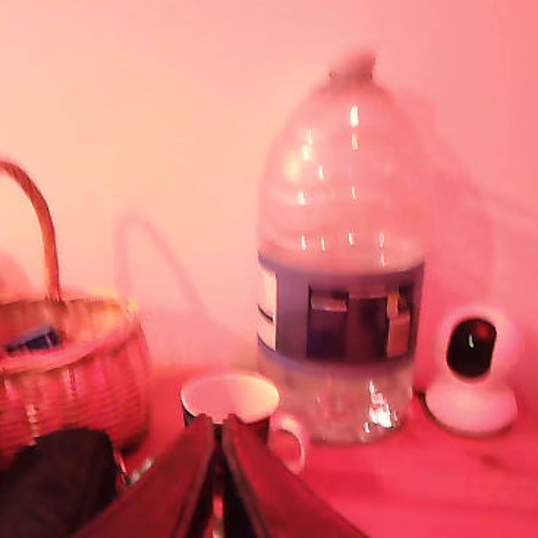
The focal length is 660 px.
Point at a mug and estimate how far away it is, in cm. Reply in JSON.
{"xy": [217, 395], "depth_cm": 57.8}
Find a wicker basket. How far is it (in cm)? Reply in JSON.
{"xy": [90, 380], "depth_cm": 55.2}
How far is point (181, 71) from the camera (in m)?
0.656
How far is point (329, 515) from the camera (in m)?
0.091
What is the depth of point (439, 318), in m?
0.696
